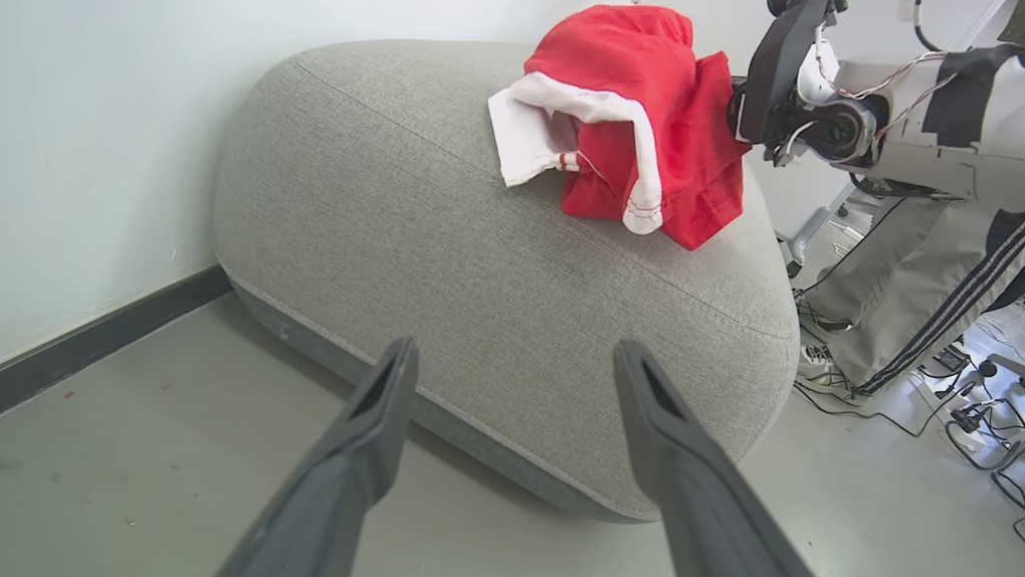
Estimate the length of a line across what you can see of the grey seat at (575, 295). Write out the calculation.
Real span ≈ 55.1 cm
Edges: (245, 102), (777, 414)
Apparent span = √((777 - 245)² + (414 - 102)²) = 617 px
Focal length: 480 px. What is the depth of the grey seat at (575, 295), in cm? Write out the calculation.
Distance = focal length × real span / apparent span = 480 × 55.1 / 617 = 42.9 cm
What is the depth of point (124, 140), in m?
0.389
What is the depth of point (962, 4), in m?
1.303
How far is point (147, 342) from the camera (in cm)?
52.3
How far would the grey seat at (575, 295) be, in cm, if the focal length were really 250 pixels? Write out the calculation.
Distance = focal length × real span / apparent span = 250 × 55.1 / 617 = 22.3 cm
